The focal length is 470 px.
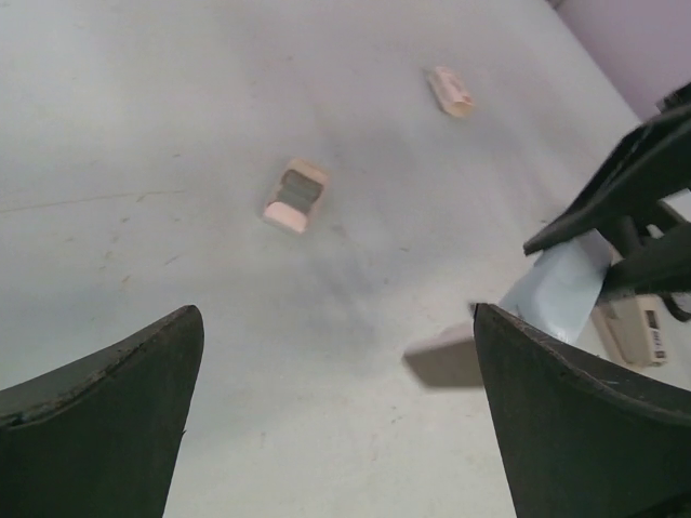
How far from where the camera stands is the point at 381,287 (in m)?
0.339

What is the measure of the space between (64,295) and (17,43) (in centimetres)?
19.4

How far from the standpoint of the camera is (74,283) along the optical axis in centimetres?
25.2

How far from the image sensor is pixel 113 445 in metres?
0.090

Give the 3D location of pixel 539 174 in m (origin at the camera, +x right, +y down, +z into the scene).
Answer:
(0.211, -0.092, 0.506)

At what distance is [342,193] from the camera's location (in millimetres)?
370

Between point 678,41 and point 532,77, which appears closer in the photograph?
point 532,77

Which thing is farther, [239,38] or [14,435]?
[239,38]

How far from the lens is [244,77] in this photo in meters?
0.390

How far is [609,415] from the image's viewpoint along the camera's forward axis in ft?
0.244

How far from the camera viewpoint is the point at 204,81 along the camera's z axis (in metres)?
0.369

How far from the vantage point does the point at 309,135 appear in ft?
1.271

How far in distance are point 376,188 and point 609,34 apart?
64.7 centimetres

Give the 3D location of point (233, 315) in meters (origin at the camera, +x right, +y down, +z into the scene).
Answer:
(-0.068, 0.034, 0.281)

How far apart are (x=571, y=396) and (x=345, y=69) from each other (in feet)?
1.403

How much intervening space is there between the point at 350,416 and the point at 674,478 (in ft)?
0.764

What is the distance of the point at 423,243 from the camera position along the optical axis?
379mm

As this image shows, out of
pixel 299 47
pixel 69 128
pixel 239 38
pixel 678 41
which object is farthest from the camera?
pixel 678 41

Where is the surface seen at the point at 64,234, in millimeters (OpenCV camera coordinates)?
(-161, -14, 263)

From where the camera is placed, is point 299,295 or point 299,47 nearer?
point 299,295

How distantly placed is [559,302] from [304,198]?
0.208m

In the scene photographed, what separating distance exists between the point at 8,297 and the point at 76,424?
0.202 m

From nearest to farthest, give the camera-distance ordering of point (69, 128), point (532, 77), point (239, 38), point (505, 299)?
point (505, 299)
point (69, 128)
point (239, 38)
point (532, 77)
